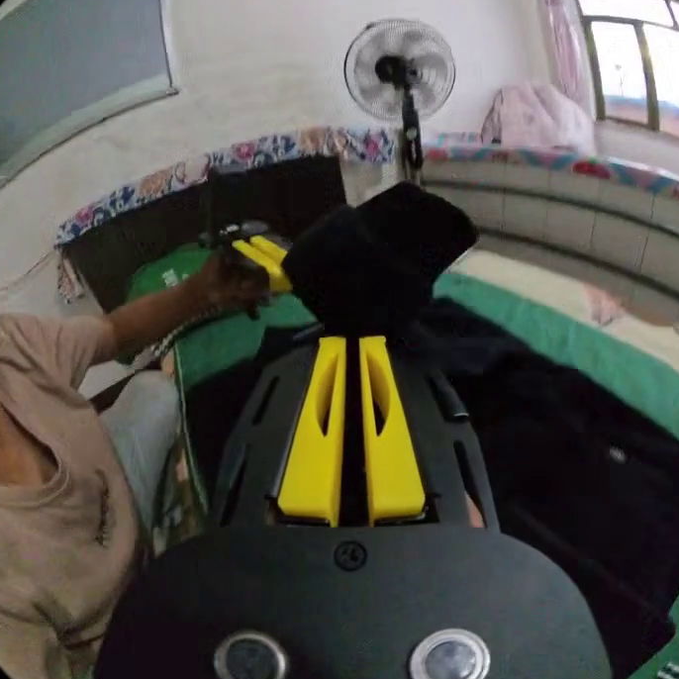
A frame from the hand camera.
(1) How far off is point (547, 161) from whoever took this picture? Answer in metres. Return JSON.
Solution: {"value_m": 0.842}
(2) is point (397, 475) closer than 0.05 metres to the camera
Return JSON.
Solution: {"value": false}
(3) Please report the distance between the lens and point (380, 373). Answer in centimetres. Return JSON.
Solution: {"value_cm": 9.7}
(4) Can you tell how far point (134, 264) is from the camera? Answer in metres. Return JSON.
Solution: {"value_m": 1.080}
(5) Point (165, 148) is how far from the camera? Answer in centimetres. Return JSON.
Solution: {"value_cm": 98.6}
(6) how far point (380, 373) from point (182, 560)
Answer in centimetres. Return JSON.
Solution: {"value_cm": 8.0}
